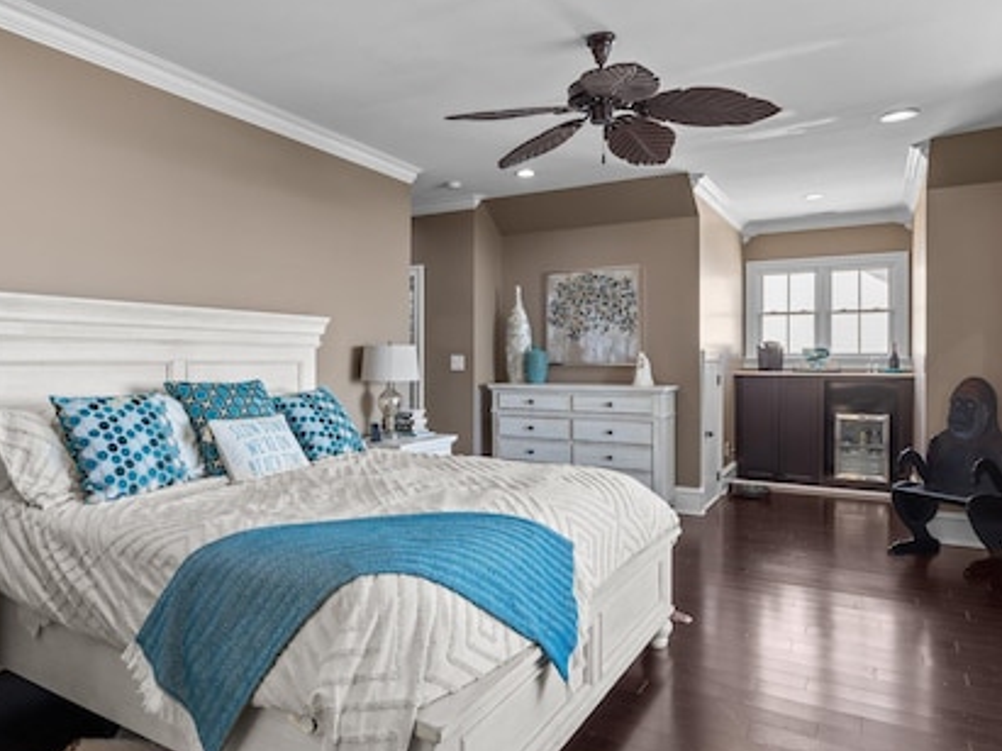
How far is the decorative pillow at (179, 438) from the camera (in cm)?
302.0
